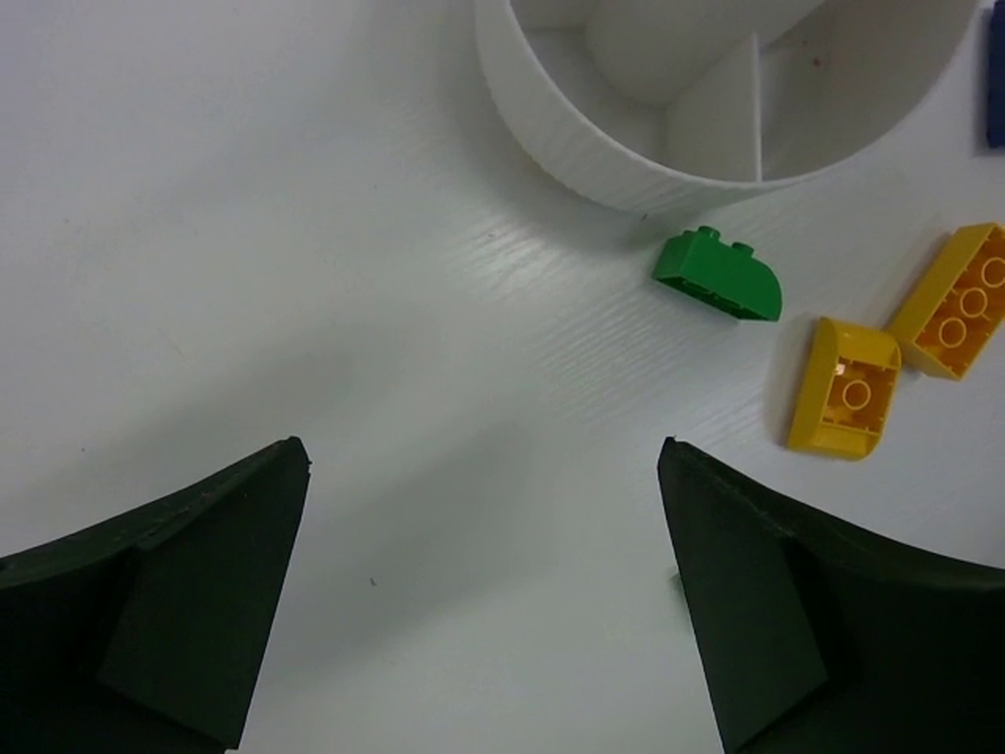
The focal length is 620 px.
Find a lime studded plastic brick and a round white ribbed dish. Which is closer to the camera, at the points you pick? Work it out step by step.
Lime studded plastic brick: pixel (716, 274), depth ~ 24.5 cm
Round white ribbed dish: pixel (916, 35), depth ~ 19.5 cm
Depths: 19.5 < 24.5
Answer: round white ribbed dish
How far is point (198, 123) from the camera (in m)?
0.245
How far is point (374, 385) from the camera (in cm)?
26.5
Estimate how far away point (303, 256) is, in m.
0.255
